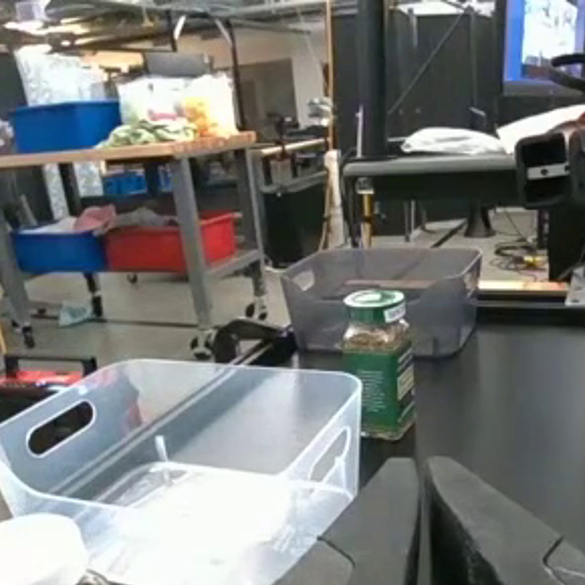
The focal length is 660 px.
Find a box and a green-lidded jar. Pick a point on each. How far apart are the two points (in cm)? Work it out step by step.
Box: at (200, 481), depth ~ 46.5 cm
Green-lidded jar: at (376, 341), depth ~ 47.4 cm
Offset across the image ~ 16.0 cm
Depth offset = 47.4 - 46.5 = 0.9 cm
Total distance = sqrt(offset across the image**2 + depth offset**2) = sqrt(16.0**2 + 0.9**2) = 16.0 cm
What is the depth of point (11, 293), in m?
3.543
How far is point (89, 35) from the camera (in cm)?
477.4
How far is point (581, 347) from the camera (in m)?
0.638
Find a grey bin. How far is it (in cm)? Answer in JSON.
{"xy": [438, 305], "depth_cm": 63.1}
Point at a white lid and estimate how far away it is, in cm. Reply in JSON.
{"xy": [17, 565], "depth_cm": 21.4}
